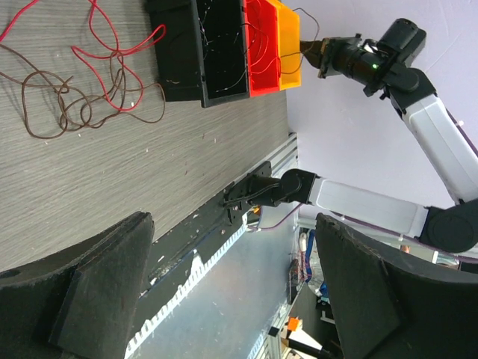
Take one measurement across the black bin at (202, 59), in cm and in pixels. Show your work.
Actual size ≈ 13.3 cm
Edges: (156, 55), (246, 48)
Size in pixels = √((246 - 156)² + (55 - 48)²) = 90 px
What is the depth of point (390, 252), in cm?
9.1
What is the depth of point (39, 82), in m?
0.270
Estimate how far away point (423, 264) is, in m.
0.080
